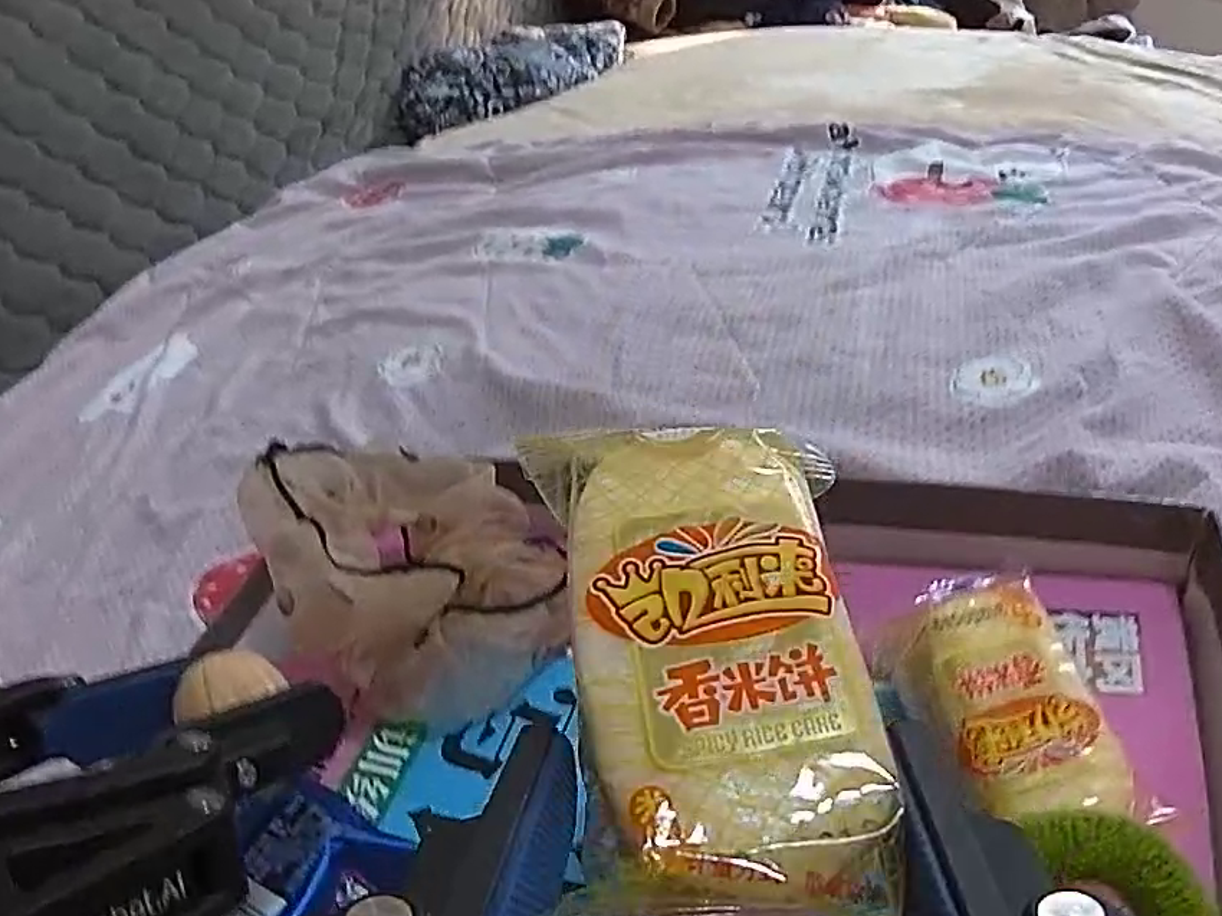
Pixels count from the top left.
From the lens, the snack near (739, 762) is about 4.1 inches away.
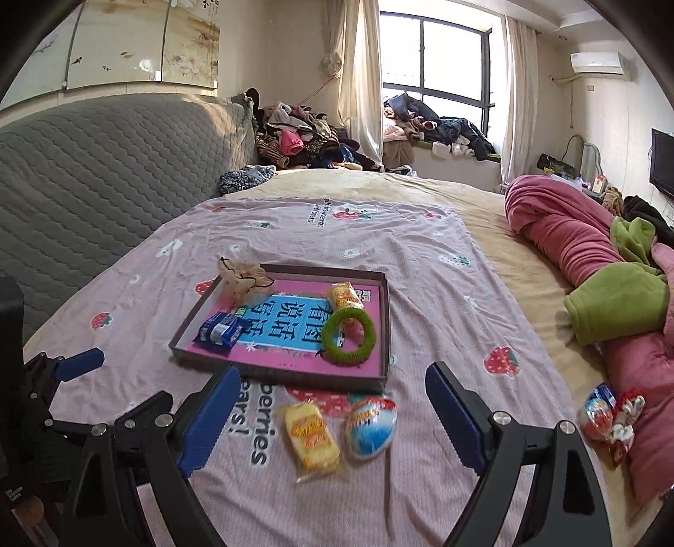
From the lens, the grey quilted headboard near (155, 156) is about 27.9 inches away.
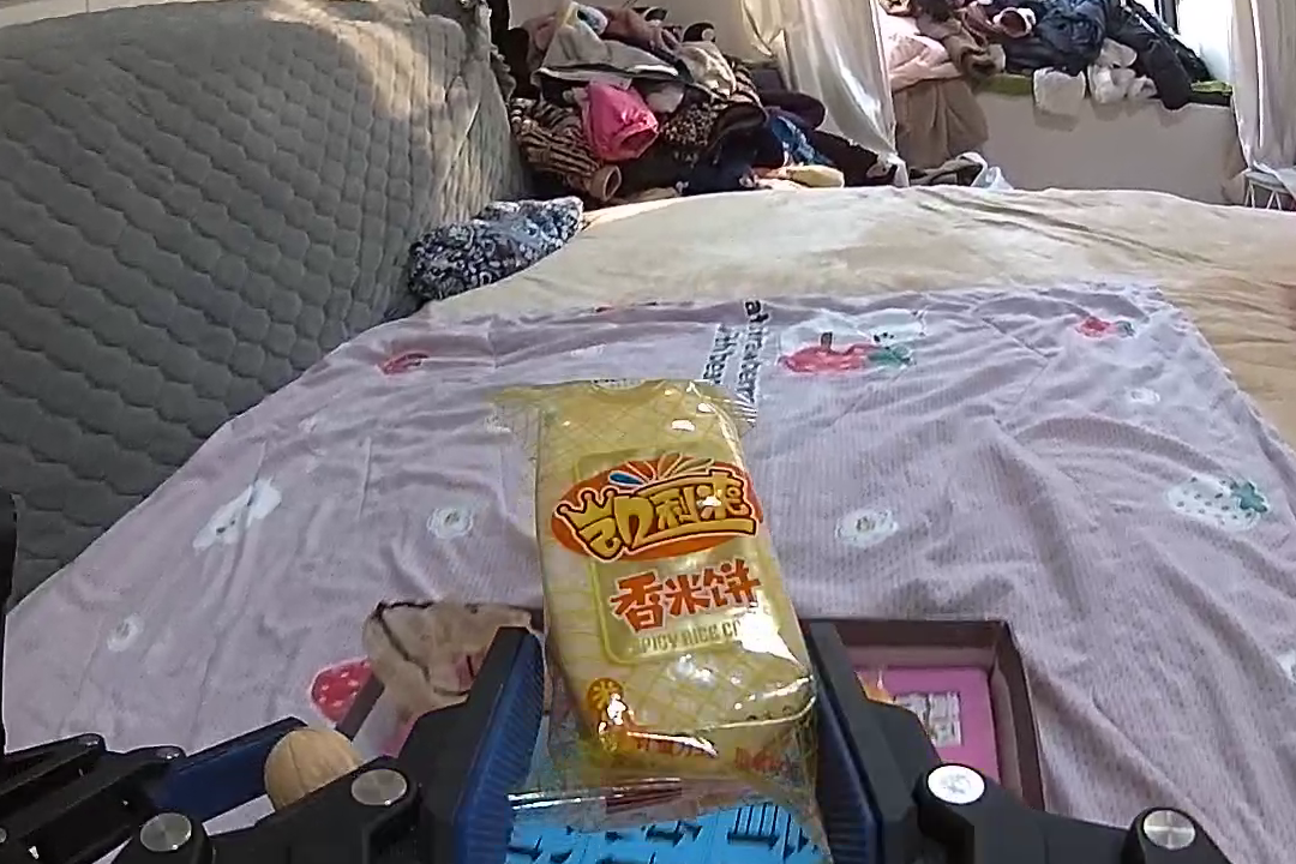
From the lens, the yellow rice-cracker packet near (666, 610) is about 4.3 inches away.
